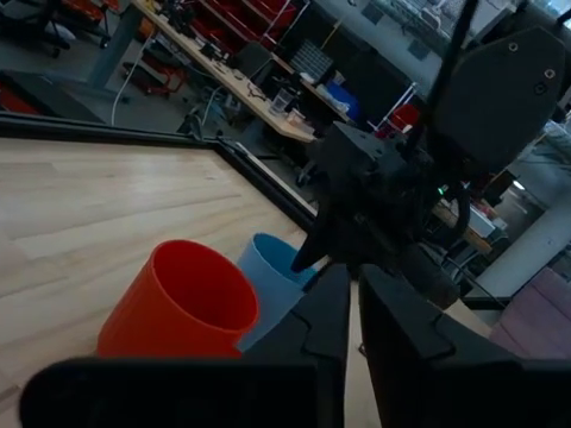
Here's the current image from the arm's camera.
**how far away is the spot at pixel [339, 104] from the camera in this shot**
4213 millimeters

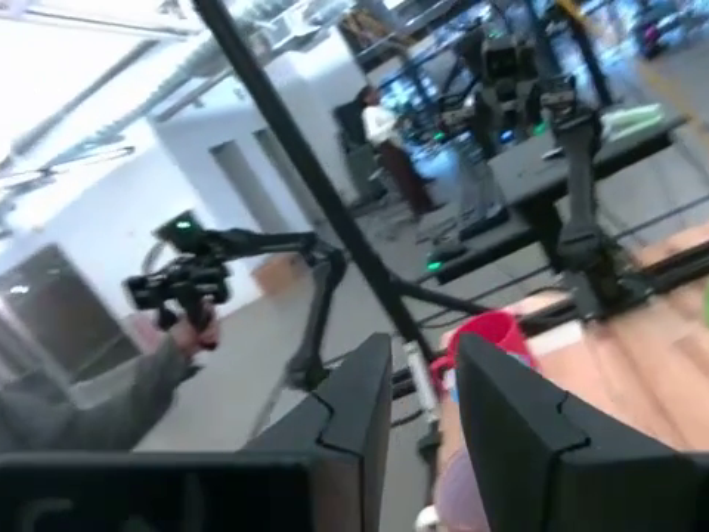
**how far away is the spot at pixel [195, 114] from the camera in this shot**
4843 millimeters

